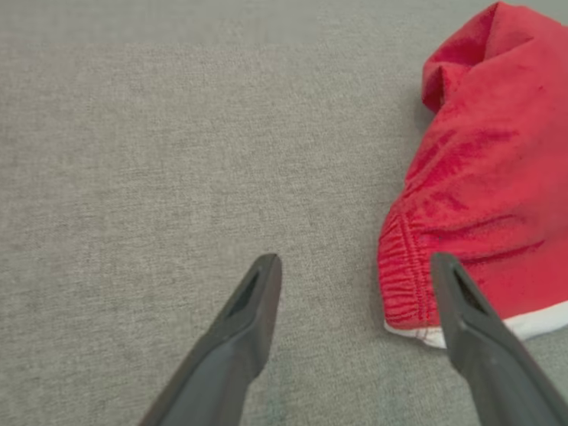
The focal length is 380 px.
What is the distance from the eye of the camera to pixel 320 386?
0.149m

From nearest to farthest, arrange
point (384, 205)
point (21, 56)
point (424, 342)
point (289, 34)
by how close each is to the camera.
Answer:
point (424, 342), point (384, 205), point (21, 56), point (289, 34)

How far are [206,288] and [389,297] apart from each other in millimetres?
76

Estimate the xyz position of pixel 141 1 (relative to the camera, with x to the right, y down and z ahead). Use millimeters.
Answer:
(-105, -158, 302)

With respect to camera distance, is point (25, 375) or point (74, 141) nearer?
point (25, 375)

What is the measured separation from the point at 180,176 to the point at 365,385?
12.9cm

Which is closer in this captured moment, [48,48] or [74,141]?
[74,141]

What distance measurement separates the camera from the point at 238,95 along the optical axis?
0.768 feet

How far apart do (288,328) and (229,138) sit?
108 millimetres

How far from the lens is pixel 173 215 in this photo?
0.606ft

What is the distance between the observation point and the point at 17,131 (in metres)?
0.210

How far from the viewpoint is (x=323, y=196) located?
0.638ft

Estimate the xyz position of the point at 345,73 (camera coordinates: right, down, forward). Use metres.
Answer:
(0.042, -0.097, 0.256)

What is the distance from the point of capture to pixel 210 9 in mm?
301

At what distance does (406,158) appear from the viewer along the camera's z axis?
211mm

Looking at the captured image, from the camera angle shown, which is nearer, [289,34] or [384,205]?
[384,205]

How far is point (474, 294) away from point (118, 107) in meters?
0.209

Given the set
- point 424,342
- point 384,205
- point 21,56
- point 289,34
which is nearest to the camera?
point 424,342

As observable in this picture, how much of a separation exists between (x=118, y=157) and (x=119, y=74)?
6.8 centimetres

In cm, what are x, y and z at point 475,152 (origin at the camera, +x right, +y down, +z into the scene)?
(7.6, -2.4, 14.0)

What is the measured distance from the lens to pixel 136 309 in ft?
0.531

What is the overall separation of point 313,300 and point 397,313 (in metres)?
0.040

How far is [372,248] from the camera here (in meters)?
0.180
